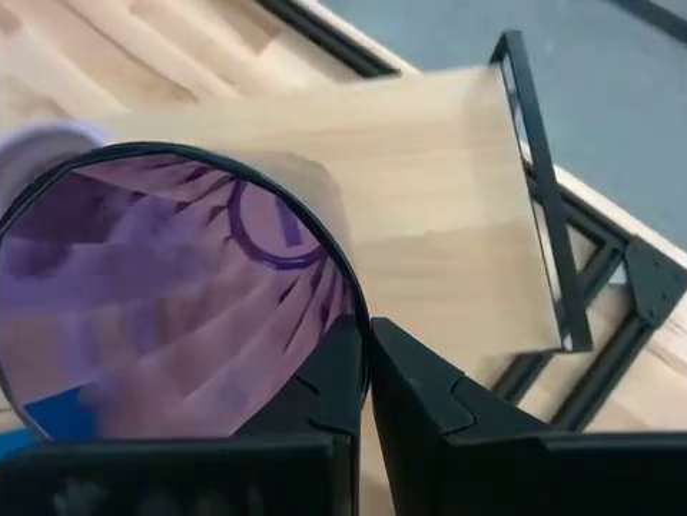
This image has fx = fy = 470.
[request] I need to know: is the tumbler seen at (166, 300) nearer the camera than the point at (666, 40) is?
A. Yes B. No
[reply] A.
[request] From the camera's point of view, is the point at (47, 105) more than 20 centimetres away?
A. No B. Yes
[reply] B.
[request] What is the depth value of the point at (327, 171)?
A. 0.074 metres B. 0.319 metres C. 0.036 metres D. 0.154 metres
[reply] B.
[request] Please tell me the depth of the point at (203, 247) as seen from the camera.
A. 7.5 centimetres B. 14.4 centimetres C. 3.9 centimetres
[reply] B.
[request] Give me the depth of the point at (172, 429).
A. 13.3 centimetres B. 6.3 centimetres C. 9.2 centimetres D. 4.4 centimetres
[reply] A.
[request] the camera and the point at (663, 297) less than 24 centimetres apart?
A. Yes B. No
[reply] B.
